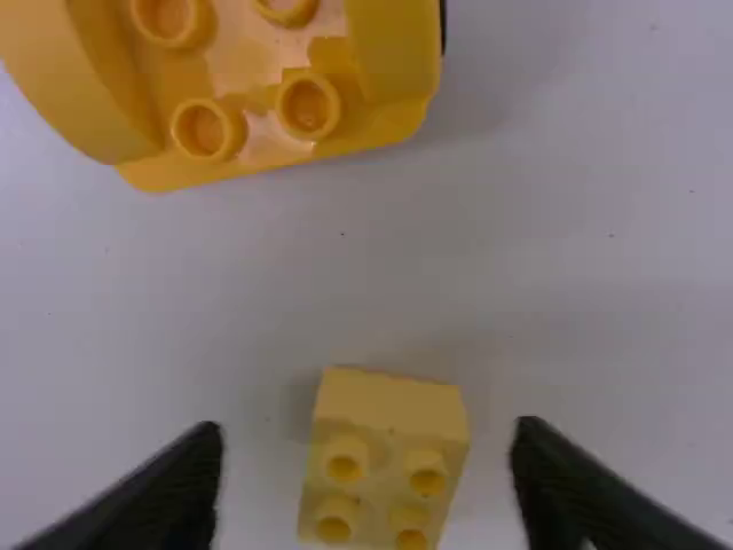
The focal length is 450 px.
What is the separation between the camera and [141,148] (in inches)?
2.59

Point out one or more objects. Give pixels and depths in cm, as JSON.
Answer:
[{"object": "yellow block", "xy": [387, 402], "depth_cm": 9.5}, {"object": "yellow car", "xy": [269, 144], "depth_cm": 6.8}]

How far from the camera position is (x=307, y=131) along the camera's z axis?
2.56 inches

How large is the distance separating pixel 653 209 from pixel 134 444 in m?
0.135

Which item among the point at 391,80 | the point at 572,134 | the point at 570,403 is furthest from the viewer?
the point at 570,403

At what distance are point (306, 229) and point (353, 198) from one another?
1.2 centimetres

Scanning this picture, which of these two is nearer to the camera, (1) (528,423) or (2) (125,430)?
(1) (528,423)

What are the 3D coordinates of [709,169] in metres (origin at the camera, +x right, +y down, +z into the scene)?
(0.067, -0.022, 0.088)

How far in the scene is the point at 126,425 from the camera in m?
0.115

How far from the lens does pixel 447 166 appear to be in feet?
0.292

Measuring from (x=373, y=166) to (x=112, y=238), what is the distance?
0.058m

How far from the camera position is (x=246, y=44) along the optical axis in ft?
0.203

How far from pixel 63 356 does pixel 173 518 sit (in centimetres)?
5.9

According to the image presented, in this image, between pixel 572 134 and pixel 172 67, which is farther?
pixel 572 134

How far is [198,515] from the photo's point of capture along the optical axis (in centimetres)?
8.3

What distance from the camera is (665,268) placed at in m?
0.096

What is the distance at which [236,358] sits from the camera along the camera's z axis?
107 mm

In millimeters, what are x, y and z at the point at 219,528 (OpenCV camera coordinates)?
(-43, 71, 127)
